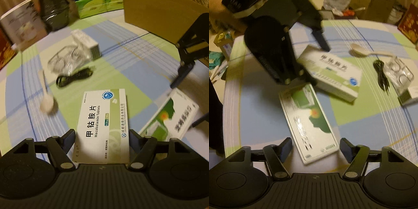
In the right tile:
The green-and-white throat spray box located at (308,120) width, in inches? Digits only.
2.1
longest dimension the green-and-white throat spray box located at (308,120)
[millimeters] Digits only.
112
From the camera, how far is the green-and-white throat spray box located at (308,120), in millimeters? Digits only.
170
